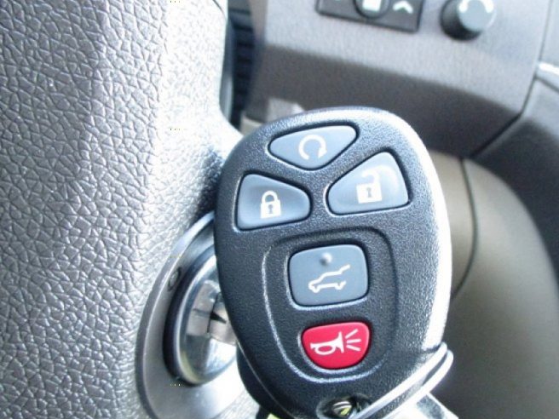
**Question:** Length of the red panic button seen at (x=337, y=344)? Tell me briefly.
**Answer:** around 1.3 centimetres

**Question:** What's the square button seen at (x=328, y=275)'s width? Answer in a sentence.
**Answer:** My estimate is 1.6 centimetres.

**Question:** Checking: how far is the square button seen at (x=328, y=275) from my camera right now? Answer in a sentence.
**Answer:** Its depth is about 18.0 centimetres.

